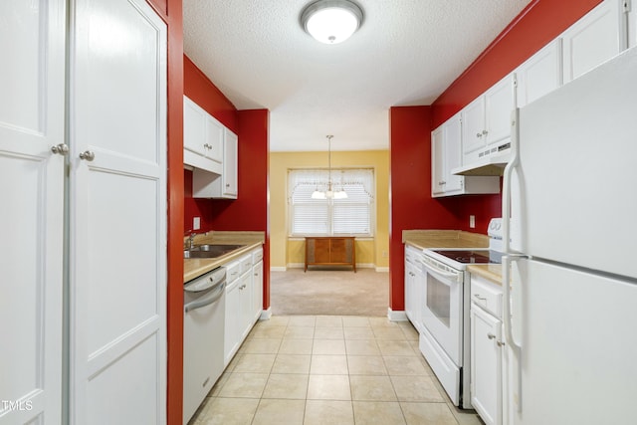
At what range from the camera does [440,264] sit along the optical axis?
1.95 metres

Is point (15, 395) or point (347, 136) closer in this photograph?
point (15, 395)

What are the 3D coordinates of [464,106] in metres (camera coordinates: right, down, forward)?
(1.34, -0.98, 2.43)

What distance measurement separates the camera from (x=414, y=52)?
2.10m

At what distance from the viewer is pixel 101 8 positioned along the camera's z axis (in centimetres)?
84

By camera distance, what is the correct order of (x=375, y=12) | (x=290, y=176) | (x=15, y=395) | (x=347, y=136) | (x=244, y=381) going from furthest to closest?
(x=290, y=176), (x=347, y=136), (x=244, y=381), (x=375, y=12), (x=15, y=395)

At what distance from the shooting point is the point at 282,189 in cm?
573

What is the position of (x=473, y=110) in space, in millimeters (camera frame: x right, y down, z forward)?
(1313, -862, 2240)

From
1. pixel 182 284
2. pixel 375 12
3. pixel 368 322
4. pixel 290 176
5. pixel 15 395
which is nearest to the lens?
pixel 15 395

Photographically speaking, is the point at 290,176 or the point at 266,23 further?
the point at 290,176

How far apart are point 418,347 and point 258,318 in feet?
5.60

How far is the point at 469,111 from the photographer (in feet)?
7.55

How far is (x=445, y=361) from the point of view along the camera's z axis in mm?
1825

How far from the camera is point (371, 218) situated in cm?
571

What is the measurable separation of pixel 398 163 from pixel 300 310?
2225 millimetres

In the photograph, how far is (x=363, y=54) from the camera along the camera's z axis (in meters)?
2.11

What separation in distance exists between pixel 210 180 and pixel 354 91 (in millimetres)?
1760

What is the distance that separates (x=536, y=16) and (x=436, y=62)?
762 mm

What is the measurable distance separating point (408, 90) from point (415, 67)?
1.45 feet

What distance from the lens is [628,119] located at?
62cm

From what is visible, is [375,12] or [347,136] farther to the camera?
[347,136]

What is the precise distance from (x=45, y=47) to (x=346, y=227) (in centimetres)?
533

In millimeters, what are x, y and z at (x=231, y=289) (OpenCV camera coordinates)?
(-690, 607, 2092)
